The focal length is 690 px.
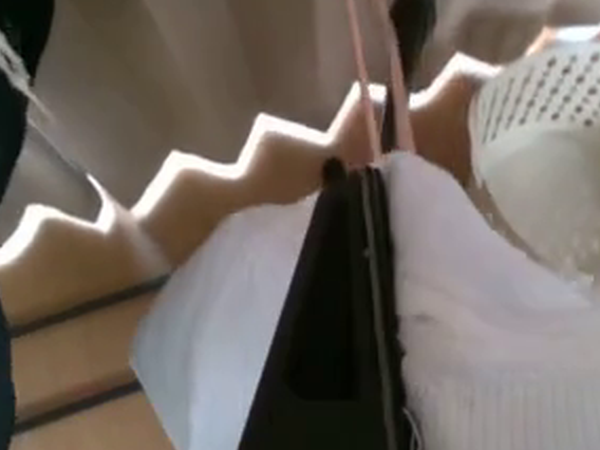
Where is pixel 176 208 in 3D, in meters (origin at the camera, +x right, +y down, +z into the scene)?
(-0.237, -0.033, 1.350)

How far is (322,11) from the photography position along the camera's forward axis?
94.1cm

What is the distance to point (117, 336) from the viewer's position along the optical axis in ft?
4.20

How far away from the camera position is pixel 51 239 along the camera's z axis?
134.0 cm

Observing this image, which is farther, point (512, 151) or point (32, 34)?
point (512, 151)

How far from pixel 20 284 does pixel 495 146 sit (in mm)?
924

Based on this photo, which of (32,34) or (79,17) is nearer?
(32,34)

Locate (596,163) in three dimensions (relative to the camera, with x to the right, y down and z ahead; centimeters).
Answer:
(57.7, -11.9, 132.3)

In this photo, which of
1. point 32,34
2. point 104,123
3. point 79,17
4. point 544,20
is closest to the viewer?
point 32,34

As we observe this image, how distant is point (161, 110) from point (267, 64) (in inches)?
7.27

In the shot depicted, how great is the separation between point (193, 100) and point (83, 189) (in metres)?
0.31

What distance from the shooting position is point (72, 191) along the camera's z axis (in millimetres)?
1213

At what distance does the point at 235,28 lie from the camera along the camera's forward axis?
3.326ft

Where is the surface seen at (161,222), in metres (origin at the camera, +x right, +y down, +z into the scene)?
(-0.263, -0.004, 1.342)

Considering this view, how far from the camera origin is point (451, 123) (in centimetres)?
137.9

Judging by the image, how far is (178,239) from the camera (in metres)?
1.33

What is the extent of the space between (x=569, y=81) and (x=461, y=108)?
263mm

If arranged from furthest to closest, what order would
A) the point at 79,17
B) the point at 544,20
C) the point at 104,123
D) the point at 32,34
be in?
the point at 544,20 → the point at 104,123 → the point at 79,17 → the point at 32,34

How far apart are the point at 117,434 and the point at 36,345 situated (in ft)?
0.72

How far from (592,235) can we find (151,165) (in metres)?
0.84

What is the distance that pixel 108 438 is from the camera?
1.23 meters

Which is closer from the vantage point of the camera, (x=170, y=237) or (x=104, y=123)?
(x=104, y=123)

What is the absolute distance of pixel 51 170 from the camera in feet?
3.64
